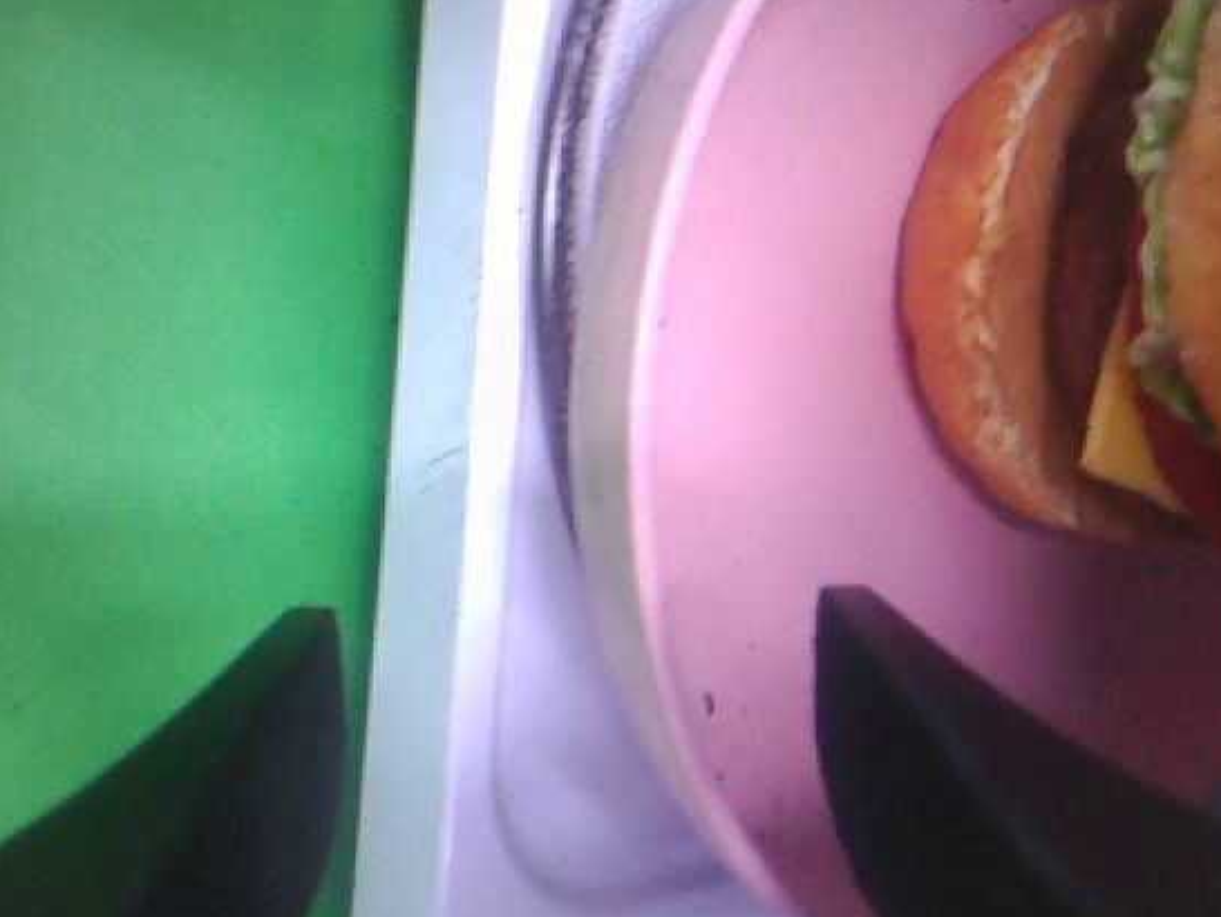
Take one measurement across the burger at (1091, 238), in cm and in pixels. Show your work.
Physical span ~ 10.0 cm
Edges: (1091, 3), (1091, 533)
Span in pixels = 533 - 3 = 530 px
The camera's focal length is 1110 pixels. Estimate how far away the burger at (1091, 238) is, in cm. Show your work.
Depth = focal length * physical span / span in pixels = 1110 * 10.0 / 530 = 20.9 cm
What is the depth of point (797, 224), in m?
0.205
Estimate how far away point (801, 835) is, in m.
0.107
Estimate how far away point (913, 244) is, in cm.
21.4
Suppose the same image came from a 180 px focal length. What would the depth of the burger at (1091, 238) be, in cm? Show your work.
Depth = focal length * physical span / span in pixels = 180 * 10.0 / 530 = 3.4 cm
